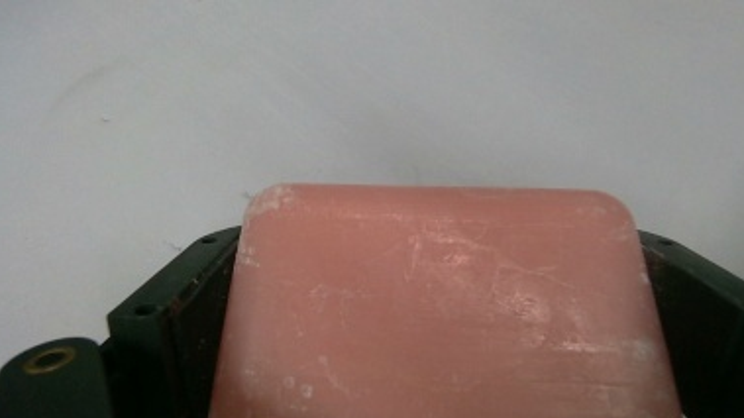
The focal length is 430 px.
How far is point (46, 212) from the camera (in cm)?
11.3
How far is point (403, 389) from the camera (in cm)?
6.4
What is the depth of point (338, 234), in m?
0.075
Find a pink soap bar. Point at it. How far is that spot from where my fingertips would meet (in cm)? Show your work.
Where the fingertips would meet: pixel (427, 260), depth ≈ 11.2 cm
Pink soap bar: pixel (444, 338), depth ≈ 6.7 cm
Forward = object depth - fingertip depth = 6.7 - 11.2 = -4.5 cm
Right of the fingertips ≈ -0.1 cm
Down from the fingertips ≈ 1.0 cm
Total distance = √(forward² + right² + down²) = √((-4.5)² + (-0.1)² + 1.0²) = 4.6 cm
